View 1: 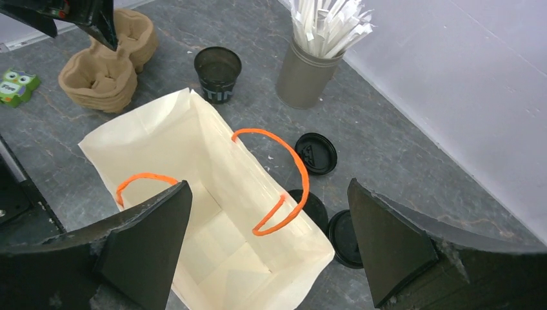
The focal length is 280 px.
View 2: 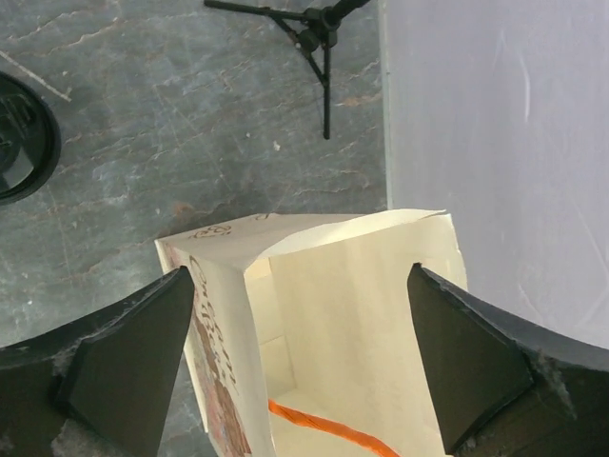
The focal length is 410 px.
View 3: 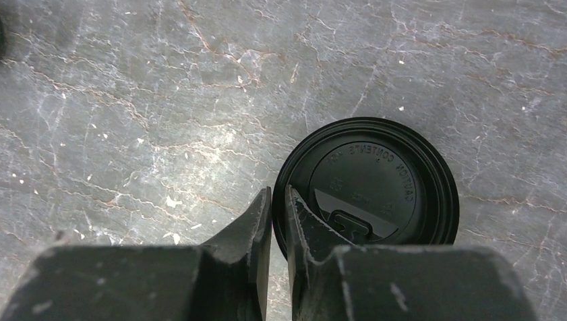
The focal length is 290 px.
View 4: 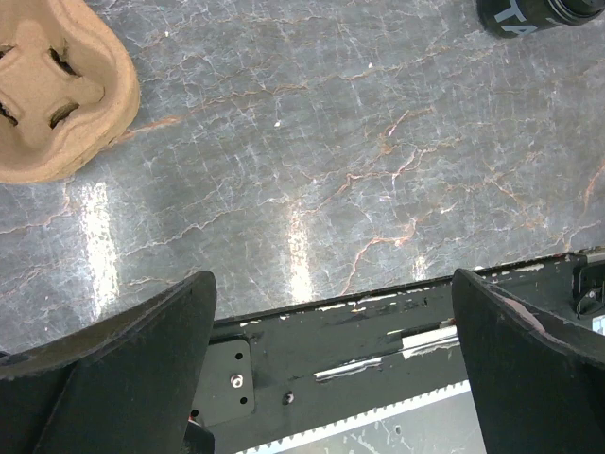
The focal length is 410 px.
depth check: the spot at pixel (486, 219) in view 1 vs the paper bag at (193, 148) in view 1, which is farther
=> The spot at pixel (486, 219) in view 1.
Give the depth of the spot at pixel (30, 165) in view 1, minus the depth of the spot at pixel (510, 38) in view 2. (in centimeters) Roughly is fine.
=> 7 centimetres.
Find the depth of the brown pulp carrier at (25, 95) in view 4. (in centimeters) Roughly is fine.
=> About 26 centimetres.
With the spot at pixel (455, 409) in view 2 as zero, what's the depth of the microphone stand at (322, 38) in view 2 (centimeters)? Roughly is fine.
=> About 31 centimetres.
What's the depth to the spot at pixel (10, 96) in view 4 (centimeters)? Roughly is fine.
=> About 26 centimetres.
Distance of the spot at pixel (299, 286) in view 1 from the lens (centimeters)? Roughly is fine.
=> About 23 centimetres.
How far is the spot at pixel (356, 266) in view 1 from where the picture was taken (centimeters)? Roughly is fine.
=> About 41 centimetres.
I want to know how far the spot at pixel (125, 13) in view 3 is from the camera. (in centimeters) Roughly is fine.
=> About 19 centimetres.
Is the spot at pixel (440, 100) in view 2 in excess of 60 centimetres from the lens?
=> No.
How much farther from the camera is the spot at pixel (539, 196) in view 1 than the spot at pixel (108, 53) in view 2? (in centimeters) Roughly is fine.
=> 22 centimetres.
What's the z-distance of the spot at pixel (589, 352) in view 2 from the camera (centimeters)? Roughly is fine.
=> About 7 centimetres.
